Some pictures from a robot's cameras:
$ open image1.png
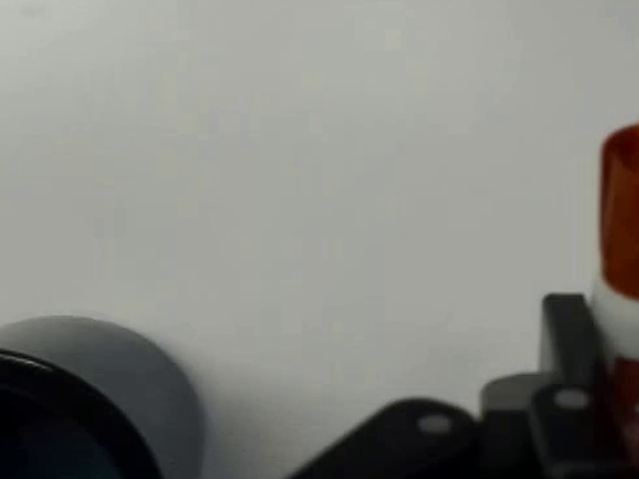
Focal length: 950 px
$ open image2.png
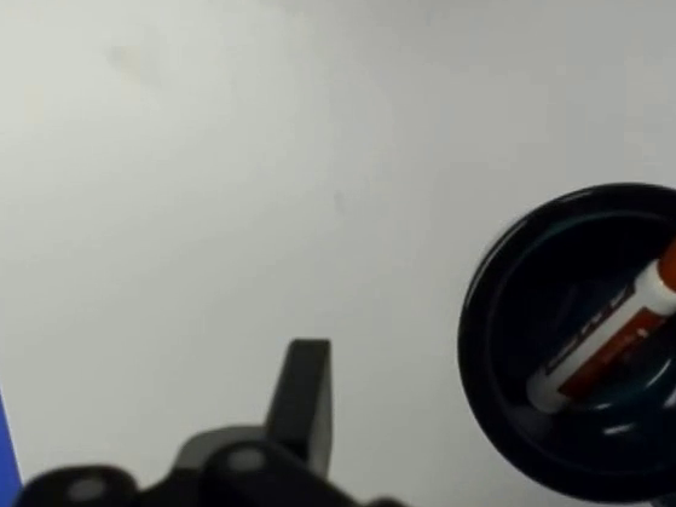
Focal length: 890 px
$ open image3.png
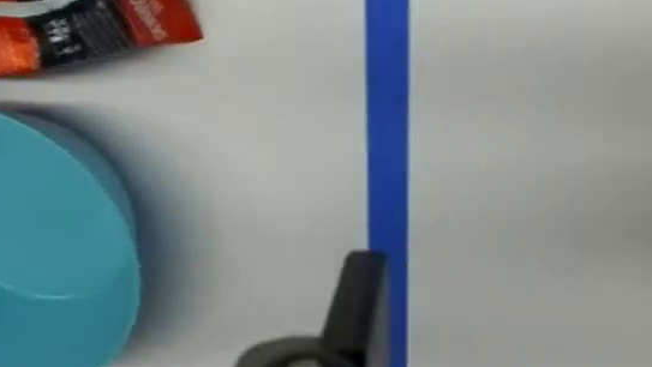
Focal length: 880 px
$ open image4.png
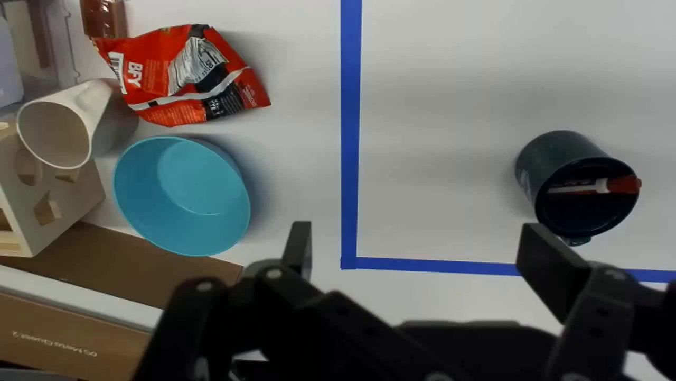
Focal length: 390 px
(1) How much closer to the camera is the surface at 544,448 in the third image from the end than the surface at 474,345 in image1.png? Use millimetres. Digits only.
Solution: 66
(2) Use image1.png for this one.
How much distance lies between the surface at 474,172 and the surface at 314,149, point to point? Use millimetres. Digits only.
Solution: 58
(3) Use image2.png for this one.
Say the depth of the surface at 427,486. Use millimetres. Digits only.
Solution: 376
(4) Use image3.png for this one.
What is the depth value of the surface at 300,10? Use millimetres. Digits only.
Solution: 472
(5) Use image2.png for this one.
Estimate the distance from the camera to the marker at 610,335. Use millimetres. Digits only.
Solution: 305
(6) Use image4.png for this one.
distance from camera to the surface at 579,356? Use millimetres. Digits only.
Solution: 75
